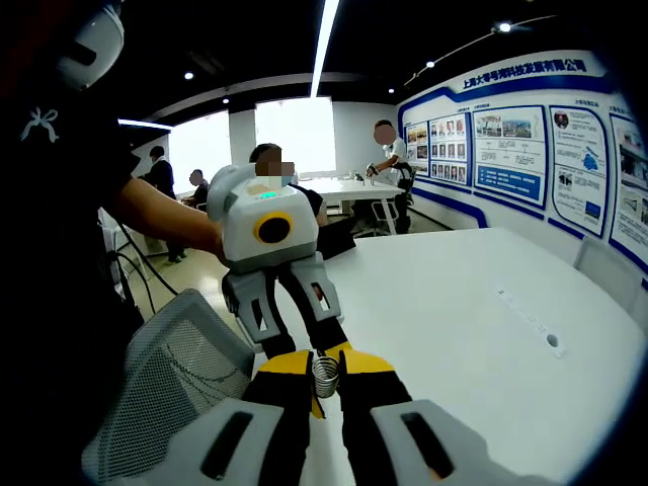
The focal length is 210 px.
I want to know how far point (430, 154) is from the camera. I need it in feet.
Approximately 10.3 feet.
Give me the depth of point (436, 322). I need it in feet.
Somewhere near 1.2 feet.
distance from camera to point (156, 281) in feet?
Estimated at 7.1 feet.
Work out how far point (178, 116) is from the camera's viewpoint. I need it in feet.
About 11.1 feet.
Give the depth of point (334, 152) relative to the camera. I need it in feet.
Depth: 13.9 feet.
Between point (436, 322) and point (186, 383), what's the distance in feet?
About 1.5 feet apart.
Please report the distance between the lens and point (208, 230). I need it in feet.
About 0.8 feet from the camera.
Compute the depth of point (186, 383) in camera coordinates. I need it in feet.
The depth is 0.7 feet.
